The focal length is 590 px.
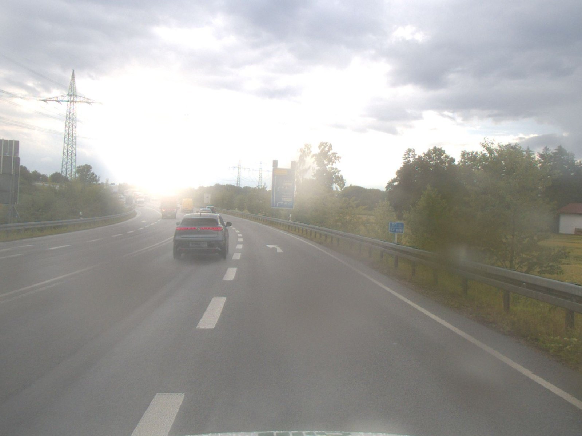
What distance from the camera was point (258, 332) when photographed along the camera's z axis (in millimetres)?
7820

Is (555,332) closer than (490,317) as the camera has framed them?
Yes

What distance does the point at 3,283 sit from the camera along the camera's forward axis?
12.9 meters

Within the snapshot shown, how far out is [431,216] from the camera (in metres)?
34.8

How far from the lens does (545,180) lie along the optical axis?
25.5 m

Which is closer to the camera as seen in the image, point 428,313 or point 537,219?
point 428,313

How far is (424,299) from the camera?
1091 centimetres

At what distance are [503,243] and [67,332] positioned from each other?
19829mm

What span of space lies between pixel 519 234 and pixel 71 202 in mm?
54900

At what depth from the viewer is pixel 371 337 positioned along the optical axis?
754 centimetres

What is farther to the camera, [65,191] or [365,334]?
[65,191]

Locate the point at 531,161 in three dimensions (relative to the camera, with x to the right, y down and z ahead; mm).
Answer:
(10316, -2323, 25485)

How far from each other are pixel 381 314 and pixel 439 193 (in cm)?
2714

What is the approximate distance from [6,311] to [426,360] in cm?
661

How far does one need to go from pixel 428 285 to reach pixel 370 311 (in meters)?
4.00

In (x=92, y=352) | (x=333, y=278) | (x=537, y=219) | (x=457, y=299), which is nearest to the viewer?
(x=92, y=352)

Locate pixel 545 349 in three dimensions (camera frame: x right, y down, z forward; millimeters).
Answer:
(2982, 1473, 6980)

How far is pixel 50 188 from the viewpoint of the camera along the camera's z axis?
67163 mm

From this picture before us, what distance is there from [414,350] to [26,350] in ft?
14.6

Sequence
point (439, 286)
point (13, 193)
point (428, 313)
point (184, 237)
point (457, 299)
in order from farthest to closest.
point (13, 193) > point (184, 237) > point (439, 286) > point (457, 299) > point (428, 313)

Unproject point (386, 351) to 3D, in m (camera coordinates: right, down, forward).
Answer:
(1.08, 1.44, 6.69)

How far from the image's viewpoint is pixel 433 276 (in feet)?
49.9

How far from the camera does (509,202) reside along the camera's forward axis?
26099 millimetres
